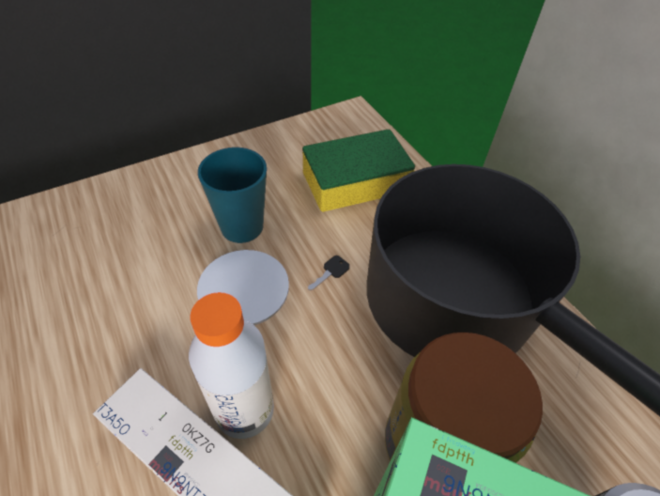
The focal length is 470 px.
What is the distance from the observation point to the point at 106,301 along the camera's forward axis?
45.3 centimetres

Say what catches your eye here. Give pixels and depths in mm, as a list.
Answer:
- bottle [231,365]: 287 mm
- pot [491,270]: 488 mm
- jar [469,395]: 289 mm
- sponge [354,168]: 525 mm

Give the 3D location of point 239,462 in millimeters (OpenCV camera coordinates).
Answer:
(-64, 152, 330)

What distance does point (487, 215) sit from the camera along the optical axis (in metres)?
0.484

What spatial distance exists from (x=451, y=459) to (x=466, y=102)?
6.128 ft

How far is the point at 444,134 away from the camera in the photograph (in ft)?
5.733

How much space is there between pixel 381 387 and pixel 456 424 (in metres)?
0.134

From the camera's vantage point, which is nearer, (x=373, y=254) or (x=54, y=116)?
(x=373, y=254)

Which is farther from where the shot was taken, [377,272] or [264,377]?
[377,272]

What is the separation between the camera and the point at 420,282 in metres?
0.475

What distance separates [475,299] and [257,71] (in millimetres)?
538

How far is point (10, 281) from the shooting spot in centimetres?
46.3

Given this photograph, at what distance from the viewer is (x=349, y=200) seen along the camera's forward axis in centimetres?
53.6

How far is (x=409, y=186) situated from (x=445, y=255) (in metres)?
0.093

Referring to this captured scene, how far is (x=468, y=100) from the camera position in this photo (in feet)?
6.203

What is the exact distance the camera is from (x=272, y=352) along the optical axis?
1.392 feet

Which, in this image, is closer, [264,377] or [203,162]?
[264,377]

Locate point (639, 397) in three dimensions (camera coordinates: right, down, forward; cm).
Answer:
(20.1, 9.7, 30.8)
